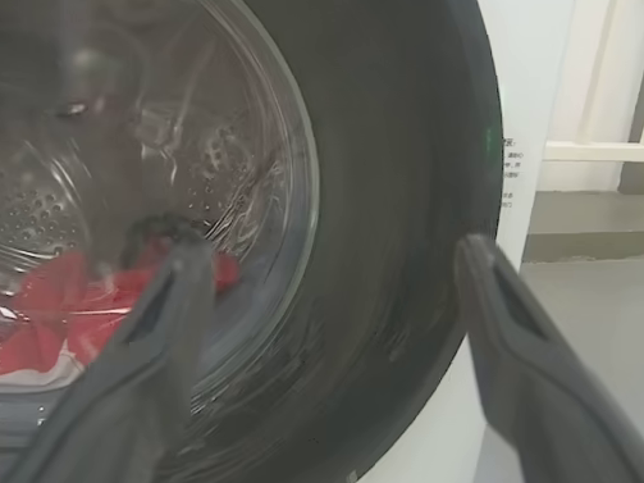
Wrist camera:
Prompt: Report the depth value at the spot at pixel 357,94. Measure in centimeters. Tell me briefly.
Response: The spot at pixel 357,94 appears at a camera distance of 29.8 cm.

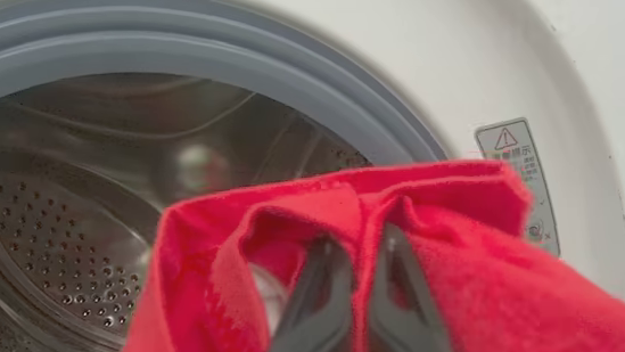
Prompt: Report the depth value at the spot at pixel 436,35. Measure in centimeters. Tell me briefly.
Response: The spot at pixel 436,35 appears at a camera distance of 23.1 cm.

